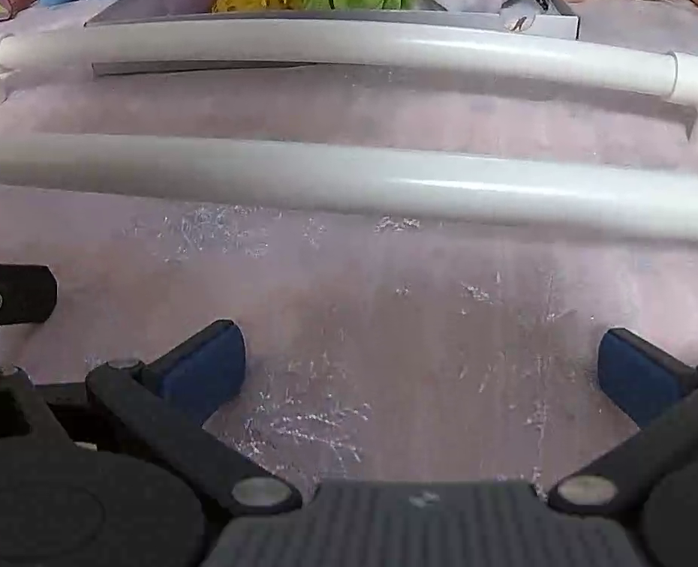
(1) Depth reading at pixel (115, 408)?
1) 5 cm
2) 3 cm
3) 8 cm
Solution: 3)
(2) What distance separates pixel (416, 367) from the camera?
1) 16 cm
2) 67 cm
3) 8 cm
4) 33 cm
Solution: 1)
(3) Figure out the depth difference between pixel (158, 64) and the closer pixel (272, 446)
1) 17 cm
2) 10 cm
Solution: 1)
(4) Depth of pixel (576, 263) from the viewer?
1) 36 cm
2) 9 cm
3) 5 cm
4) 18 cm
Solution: 4)
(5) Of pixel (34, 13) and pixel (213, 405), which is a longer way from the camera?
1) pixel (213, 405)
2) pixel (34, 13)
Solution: 2)
